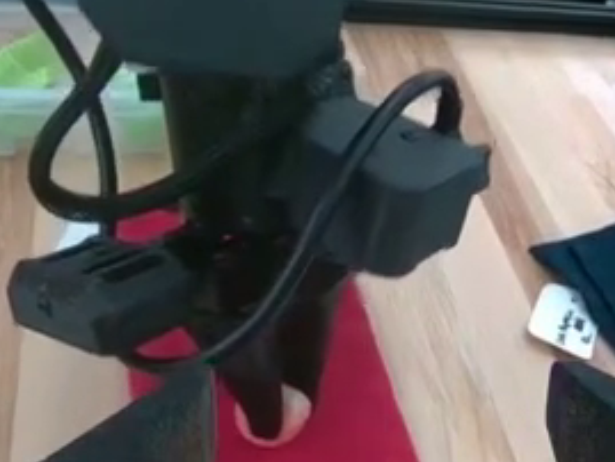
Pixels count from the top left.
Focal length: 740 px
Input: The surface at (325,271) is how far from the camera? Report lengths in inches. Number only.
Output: 11.2
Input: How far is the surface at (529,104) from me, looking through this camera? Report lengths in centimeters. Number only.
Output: 55.6
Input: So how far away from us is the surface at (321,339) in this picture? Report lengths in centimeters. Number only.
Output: 30.1
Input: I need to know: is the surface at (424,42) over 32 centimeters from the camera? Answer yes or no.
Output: Yes.
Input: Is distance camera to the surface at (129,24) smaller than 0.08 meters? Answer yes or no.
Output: No.
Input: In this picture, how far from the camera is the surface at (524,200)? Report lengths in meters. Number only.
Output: 0.473
